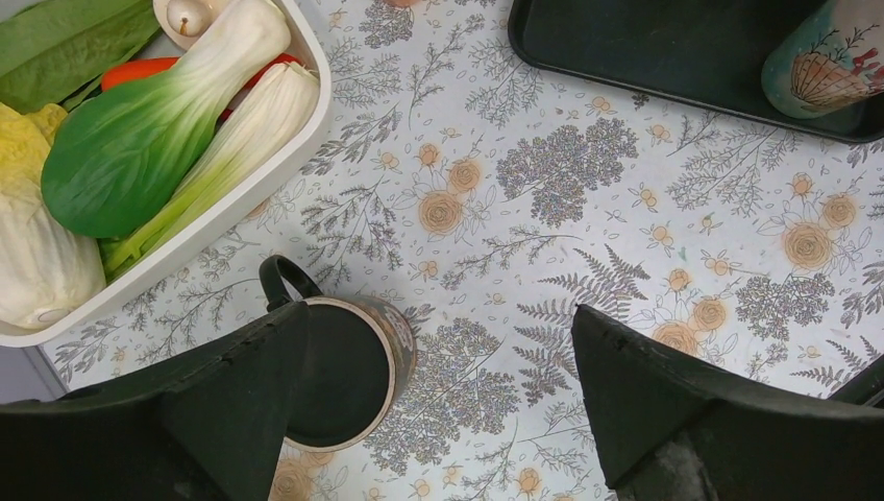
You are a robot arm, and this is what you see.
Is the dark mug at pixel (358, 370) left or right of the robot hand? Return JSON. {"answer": "left"}
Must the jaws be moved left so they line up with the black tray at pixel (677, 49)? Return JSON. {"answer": false}
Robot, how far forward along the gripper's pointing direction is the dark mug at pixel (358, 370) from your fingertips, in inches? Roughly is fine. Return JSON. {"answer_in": 2}
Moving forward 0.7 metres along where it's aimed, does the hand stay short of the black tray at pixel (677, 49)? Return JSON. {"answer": false}
